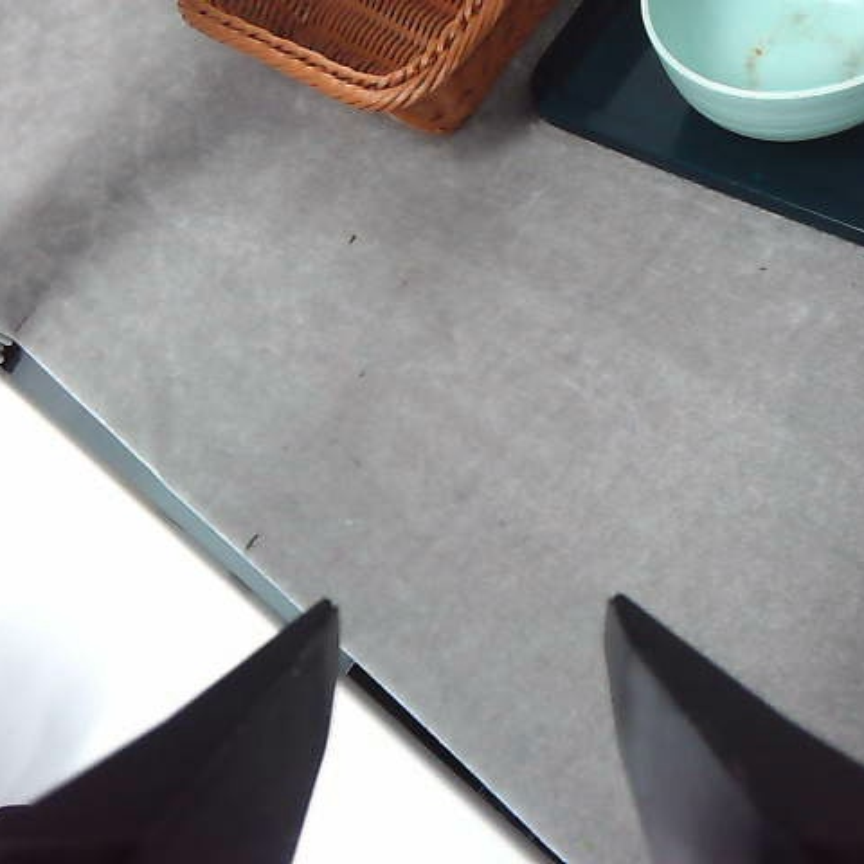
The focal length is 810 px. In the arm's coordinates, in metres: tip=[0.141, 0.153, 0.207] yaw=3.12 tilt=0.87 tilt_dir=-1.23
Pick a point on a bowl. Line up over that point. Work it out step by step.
Bowl: pixel (796, 62)
Spot straight below the gripper: (675, 727)
Offset right in the image ≈ 0.080 m
Offset up in the image ≈ 0.269 m
Image right, in the arm's axes = (cos(yaw), sin(yaw)) = (cos(3.12), sin(3.12)) = (-1.000, 0.022)
Image up, in the arm's axes = (-sin(yaw), cos(yaw)) = (-0.022, -1.000)
Move = offset right × image right + offset up × image up = 0.080 × (-1.000, 0.022) + 0.269 × (-0.022, -1.000) = (-0.086, -0.267) m
New position = tip + move = (0.141, 0.153) + (-0.086, -0.267) = (0.055, -0.114) m
Distance to move = √((-0.086)² + (-0.267)²) = 0.281 m
Already lined up (within 0.02 m)? 0.281 ≥ 0.02, so no
